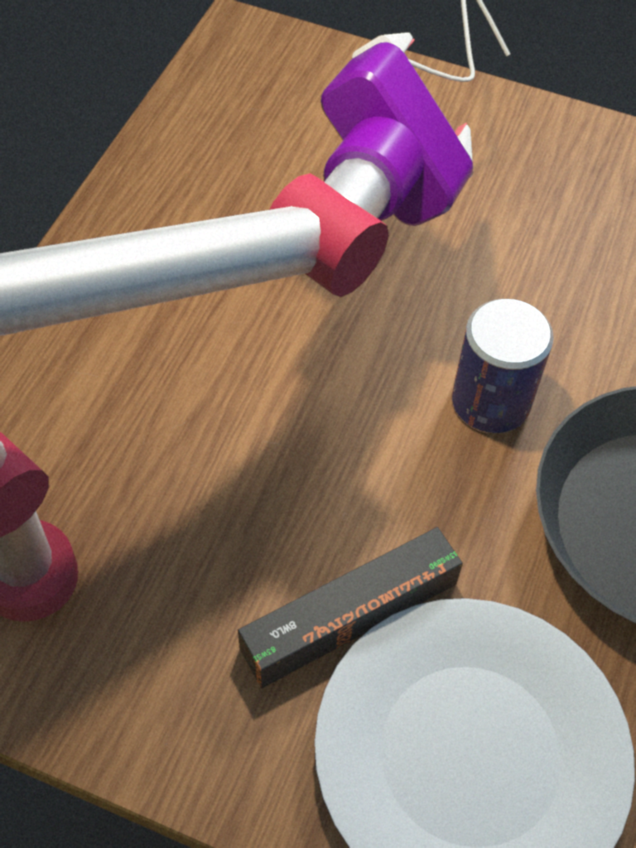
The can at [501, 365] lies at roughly 37.4 inches from the camera.
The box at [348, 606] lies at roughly 35.4 inches from the camera.
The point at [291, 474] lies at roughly 39.9 inches from the camera.
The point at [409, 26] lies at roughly 98.5 inches from the camera.
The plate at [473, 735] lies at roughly 34.9 inches from the camera.
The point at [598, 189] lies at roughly 47.6 inches from the camera.
